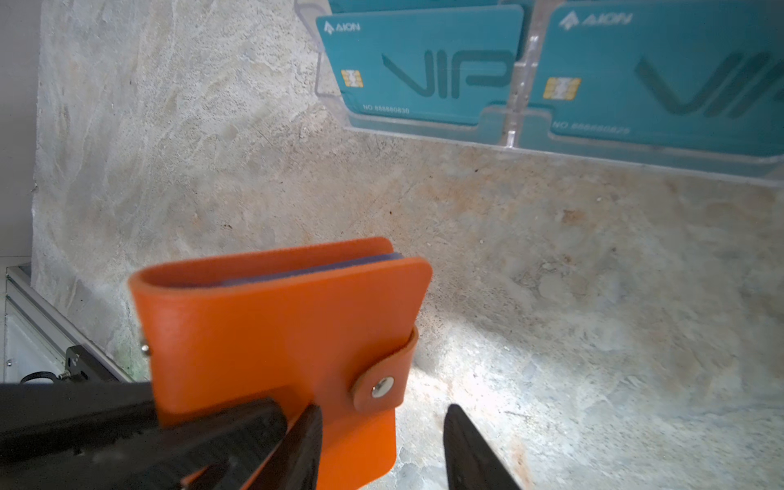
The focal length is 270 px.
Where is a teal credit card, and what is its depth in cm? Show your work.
Location: (423, 65)
Opposite edges: (334, 73), (513, 63)
Apparent size = sqrt((513 - 334)**2 + (73 - 63)**2) = 179 px
Real size ~ 8.4 cm
Depth = focal length * real size / apparent size = 270 * 8.4 / 179 = 12.7 cm
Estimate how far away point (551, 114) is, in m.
0.12
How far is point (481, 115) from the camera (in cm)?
12.7
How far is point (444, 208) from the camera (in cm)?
15.4
